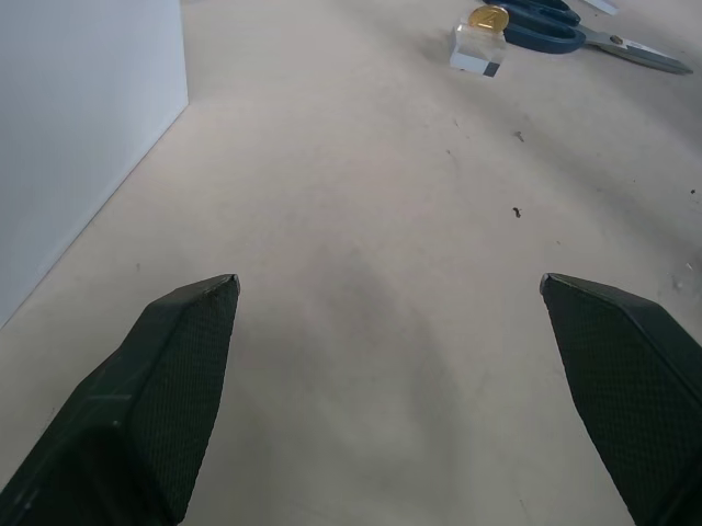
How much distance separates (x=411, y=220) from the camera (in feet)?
0.604

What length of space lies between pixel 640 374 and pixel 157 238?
0.461 feet

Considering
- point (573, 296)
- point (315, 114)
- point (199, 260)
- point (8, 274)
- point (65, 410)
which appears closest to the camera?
point (65, 410)

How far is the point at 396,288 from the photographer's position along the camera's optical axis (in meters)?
0.163

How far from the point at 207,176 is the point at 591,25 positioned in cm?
34.7

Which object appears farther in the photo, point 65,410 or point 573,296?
point 573,296

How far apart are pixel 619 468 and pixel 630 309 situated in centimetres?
2.7

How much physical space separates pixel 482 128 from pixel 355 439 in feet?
0.577

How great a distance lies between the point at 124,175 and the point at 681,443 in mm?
172

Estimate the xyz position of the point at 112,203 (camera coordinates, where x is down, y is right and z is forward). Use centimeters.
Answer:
(-2.2, -8.4, 15.1)

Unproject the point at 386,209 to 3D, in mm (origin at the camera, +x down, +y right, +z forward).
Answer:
(-24, 15, 184)

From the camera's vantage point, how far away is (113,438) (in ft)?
0.181

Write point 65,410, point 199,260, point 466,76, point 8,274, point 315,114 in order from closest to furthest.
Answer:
point 65,410 < point 8,274 < point 199,260 < point 315,114 < point 466,76

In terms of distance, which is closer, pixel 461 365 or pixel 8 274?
pixel 8 274

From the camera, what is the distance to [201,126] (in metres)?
0.179

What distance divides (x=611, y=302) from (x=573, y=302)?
12mm

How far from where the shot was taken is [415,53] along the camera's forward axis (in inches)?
10.06

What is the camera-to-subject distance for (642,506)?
0.218ft

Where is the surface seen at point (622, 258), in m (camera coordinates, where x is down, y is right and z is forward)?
(-0.004, 0.128, 0.203)

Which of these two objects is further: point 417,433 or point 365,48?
point 365,48

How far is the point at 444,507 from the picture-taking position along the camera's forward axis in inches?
4.96

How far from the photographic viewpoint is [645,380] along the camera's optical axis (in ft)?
0.217

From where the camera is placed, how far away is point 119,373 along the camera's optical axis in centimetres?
6.1
